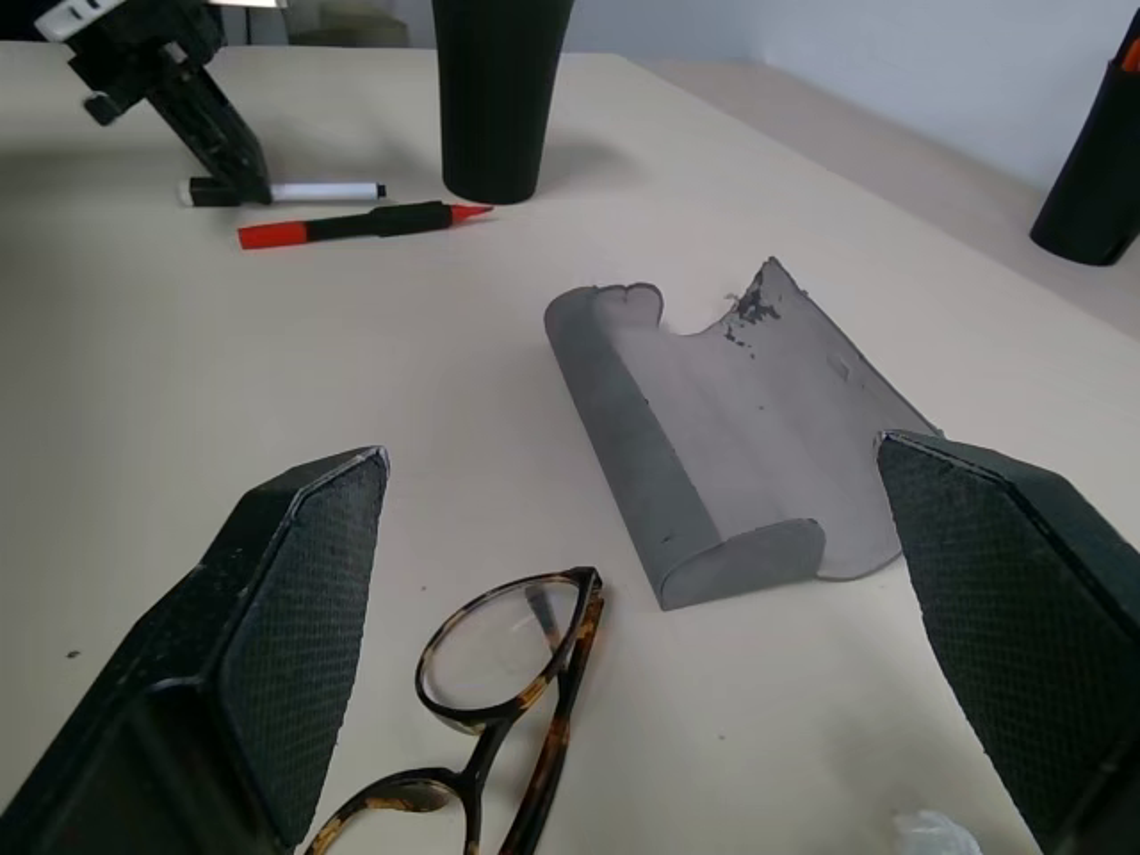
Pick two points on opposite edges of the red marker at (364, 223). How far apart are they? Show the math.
Actual size ≈ 13.9 cm
Opposite edges: (239, 236), (489, 211)
Size in pixels = √((489 - 239)² + (236 - 211)²) = 251 px
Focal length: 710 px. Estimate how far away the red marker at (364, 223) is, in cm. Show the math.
Distance = focal length × actual size / size in pixels = 710 × 13.9 / 251 = 39.3 cm
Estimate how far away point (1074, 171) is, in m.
0.471
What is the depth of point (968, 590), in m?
0.079
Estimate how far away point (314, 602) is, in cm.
7.3
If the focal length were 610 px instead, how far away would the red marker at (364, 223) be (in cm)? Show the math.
Distance = focal length × actual size / size in pixels = 610 × 13.9 / 251 = 33.8 cm
